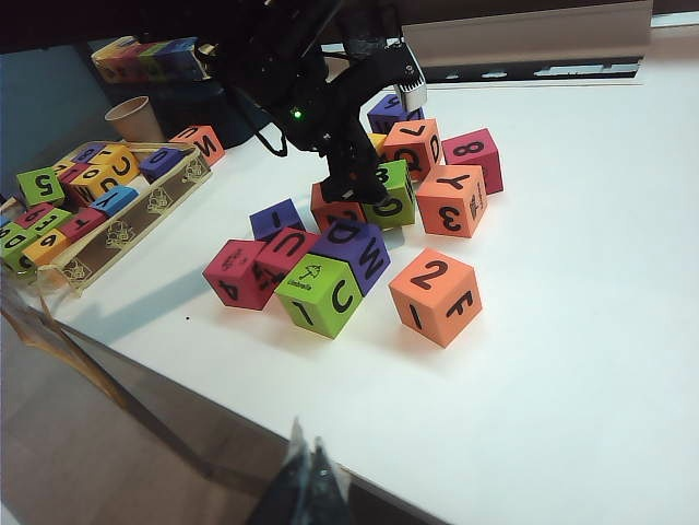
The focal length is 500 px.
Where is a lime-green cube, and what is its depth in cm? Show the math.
Pixel: (319, 294)
Opposite edges: (291, 270), (350, 316)
Size in the image = sqrt((350 - 291)**2 + (316 - 270)**2) = 75 px
True size ~ 6.8 cm
Depth = focal length * true size / size in the image = 500 * 6.8 / 75 = 45.3 cm
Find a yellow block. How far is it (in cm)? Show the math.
Pixel: (47, 246)
Opposite edges: (32, 260), (61, 233)
Size in the image = sqrt((61 - 32)**2 + (260 - 233)**2) = 40 px
True size ~ 4.9 cm
Depth = focal length * true size / size in the image = 500 * 4.9 / 40 = 61.2 cm
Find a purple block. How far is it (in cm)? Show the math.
Pixel: (351, 241)
Opposite edges: (330, 228), (383, 270)
Size in the image = sqrt((383 - 330)**2 + (270 - 228)**2) = 68 px
True size ~ 6.6 cm
Depth = focal length * true size / size in the image = 500 * 6.6 / 68 = 48.5 cm
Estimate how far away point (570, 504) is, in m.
0.296
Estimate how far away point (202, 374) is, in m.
0.467
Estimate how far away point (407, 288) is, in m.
0.394
